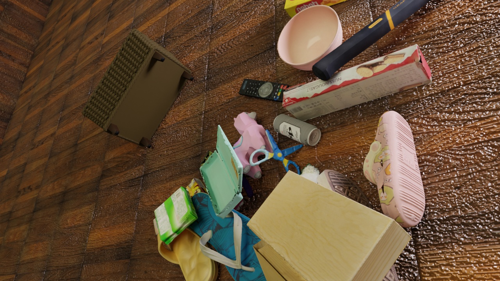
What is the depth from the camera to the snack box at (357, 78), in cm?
70.0
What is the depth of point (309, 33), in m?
0.763
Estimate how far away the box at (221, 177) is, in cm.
78.9
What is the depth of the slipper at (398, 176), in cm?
59.3
